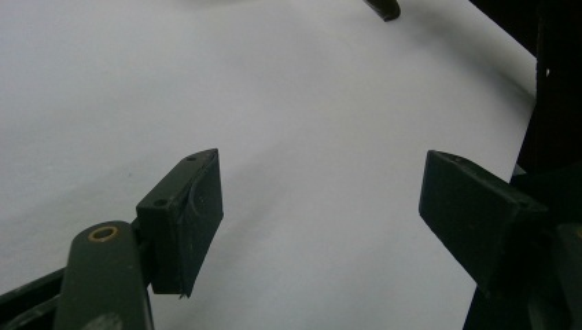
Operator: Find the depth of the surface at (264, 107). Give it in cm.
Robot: 20.0 cm from the camera.
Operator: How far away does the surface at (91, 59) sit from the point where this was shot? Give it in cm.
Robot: Close to 16.8 cm.
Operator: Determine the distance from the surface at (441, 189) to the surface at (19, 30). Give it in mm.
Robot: It's about 219 mm.
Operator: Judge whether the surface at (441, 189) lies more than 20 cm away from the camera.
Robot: No
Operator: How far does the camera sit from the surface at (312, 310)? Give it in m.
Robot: 0.147 m or so.
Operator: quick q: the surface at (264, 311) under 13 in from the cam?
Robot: Yes
